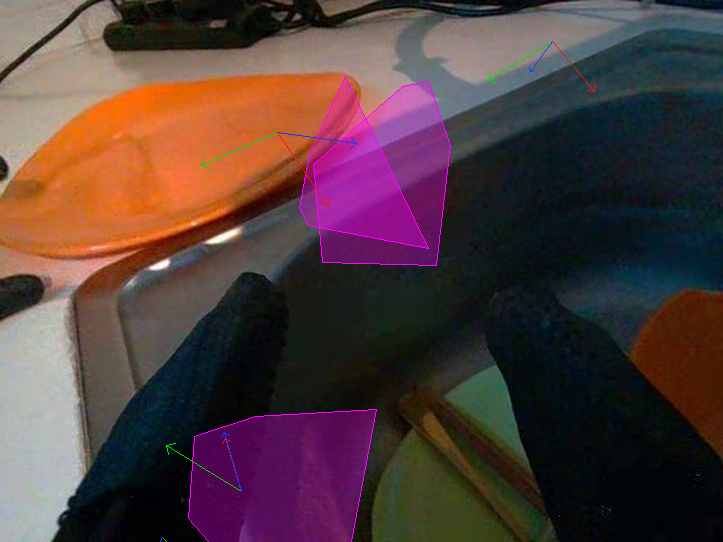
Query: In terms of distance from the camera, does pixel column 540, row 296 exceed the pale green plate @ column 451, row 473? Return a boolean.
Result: false
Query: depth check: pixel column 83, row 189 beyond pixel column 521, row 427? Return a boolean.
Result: true
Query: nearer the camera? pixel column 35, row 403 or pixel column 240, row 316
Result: pixel column 240, row 316
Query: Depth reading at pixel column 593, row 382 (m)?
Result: 0.066
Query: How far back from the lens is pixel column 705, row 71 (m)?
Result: 0.310
